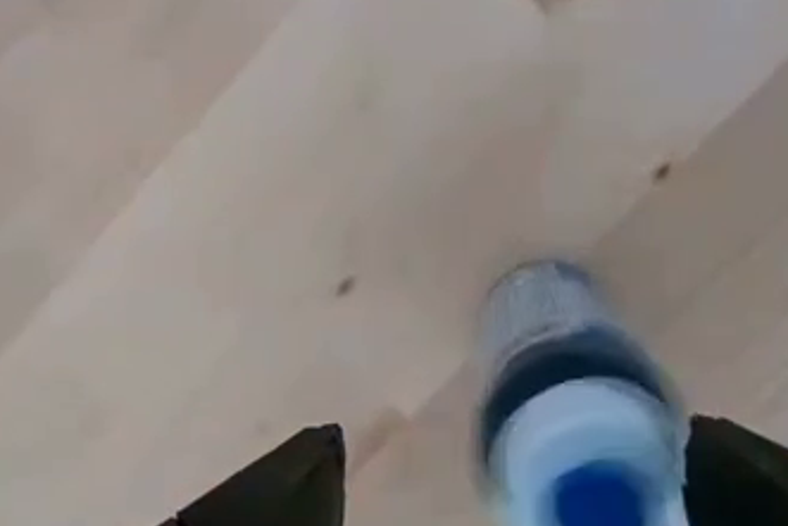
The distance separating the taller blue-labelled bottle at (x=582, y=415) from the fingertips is 1.1 centimeters.
